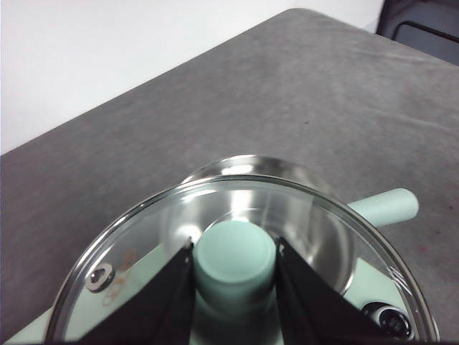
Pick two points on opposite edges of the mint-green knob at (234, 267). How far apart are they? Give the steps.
Actual size: about 3.2 cm
Endpoints: (234, 221), (234, 315)
Apparent size = 315 - 221 = 94 px
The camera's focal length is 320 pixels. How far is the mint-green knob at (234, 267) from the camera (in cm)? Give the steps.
Distance from the camera = focal length * actual size / apparent size = 320 * 3.2 / 94 = 10.9 cm
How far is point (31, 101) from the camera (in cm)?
48.9
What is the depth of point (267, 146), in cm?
51.6
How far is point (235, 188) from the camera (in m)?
0.20
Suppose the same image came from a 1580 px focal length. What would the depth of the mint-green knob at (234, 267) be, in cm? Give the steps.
Distance from the camera = focal length * actual size / apparent size = 1580 * 3.2 / 94 = 53.8 cm
